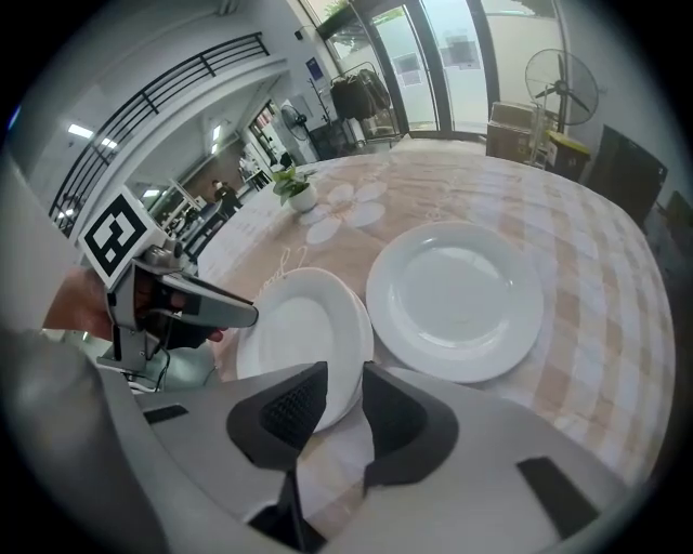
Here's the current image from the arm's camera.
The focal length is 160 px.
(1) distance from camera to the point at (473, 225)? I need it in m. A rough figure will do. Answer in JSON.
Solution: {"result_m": 0.14}
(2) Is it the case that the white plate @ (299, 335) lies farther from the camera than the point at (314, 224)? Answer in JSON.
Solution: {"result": false}
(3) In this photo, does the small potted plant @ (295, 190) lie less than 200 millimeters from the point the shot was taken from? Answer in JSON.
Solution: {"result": false}
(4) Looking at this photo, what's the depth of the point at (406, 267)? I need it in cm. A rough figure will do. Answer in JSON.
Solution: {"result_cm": 16}
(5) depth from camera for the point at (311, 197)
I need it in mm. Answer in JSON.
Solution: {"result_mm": 295}
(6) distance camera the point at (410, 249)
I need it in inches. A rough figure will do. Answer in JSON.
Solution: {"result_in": 6}
